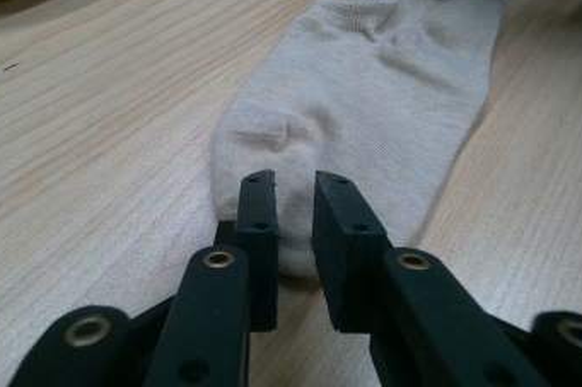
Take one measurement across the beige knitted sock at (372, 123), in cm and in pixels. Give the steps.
Actual size ≈ 7.7 cm
Opposite edges: (265, 64), (450, 166)
Apparent size = √((450 − 265)² + (166 − 64)²) = 211 px
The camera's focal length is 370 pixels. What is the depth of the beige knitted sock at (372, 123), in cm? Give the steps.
Depth = focal length × actual size / apparent size = 370 × 7.7 / 211 = 13.5 cm
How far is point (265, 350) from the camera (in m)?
0.097
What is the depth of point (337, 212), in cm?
7.7
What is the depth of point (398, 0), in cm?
16.9
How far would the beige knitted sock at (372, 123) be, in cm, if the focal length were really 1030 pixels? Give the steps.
Depth = focal length × actual size / apparent size = 1030 × 7.7 / 211 = 37.6 cm
